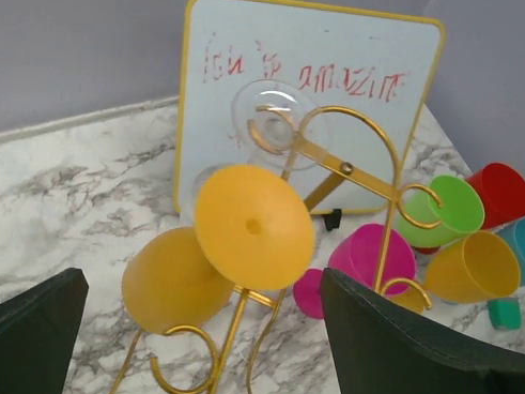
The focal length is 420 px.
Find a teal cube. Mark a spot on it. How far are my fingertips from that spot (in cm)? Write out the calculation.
Where the fingertips would meet: at (202, 279), depth ≈ 14.9 cm
Teal cube: at (504, 311), depth ≈ 66.4 cm
Forward = object depth − fingertip depth = 66.4 − 14.9 = 51.5 cm
Right of the fingertips ≈ 45.9 cm
Down from the fingertips ≈ 11.7 cm
Distance = √(forward² + right² + down²) = √(51.5² + 45.9² + 11.7²) = 70.0 cm
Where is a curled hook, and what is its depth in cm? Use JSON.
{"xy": [433, 194], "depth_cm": 29.5}
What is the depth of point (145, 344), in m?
0.53
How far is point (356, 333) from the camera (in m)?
0.11
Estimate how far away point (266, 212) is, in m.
0.24
